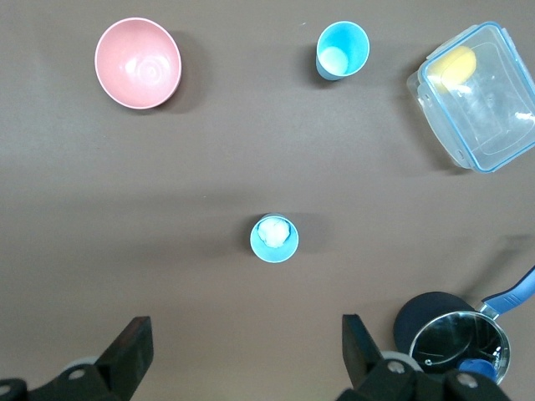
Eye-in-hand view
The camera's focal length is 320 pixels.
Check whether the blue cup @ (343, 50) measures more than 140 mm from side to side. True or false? False.
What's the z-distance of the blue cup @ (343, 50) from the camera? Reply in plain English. The blue cup @ (343, 50) lies at roughly 542 mm from the camera.
